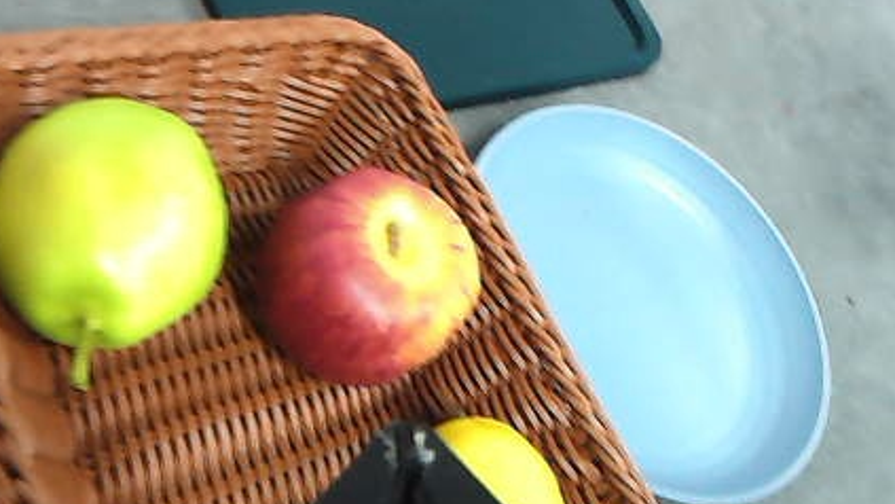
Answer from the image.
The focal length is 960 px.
Which way the light-blue plate seen at (676, 291) moves to reach the green pear, left or right in the image: left.
If the robot picked up the lemon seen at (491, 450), it would carry it to the wicker basket seen at (134, 492) by moving it to the left in the frame.
the on-screen vertical direction for getting the light-blue plate seen at (676, 291) to the lemon is down
Pushing the wicker basket seen at (134, 492) to the light-blue plate seen at (676, 291) moves it, in depth from the camera, farther
depth from camera, the light-blue plate seen at (676, 291) vs the green pear: farther
